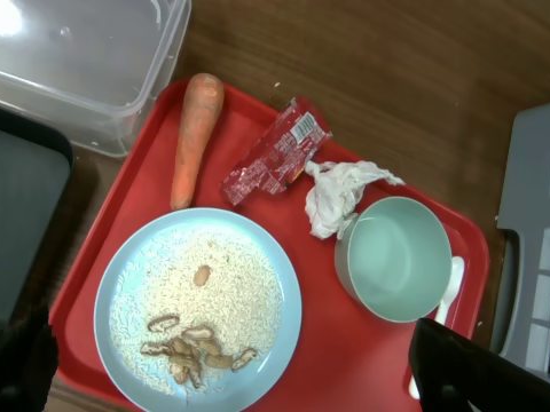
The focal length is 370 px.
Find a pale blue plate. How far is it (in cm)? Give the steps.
Position in the image: (246, 385)
Edge pixels: (95, 310), (300, 310)
Apparent span = 300 - 95 = 205 px
Physical span ≈ 18.6 cm
Distance = focal length · physical span / apparent span = 370 · 18.6 / 205 = 33.6 cm
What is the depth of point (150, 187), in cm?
34.7
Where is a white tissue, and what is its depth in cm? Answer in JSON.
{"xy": [343, 179], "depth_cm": 36.6}
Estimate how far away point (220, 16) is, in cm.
39.4
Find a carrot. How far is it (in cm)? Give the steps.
Position in the image: (205, 90)
Edge pixels: (176, 209), (209, 75)
Apparent span = √((209 - 176)² + (209 - 75)²) = 138 px
Physical span ≈ 12.4 cm
Distance = focal length · physical span / apparent span = 370 · 12.4 / 138 = 33.2 cm
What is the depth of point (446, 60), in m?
0.47
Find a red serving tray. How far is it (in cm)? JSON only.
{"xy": [348, 372], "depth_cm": 37.7}
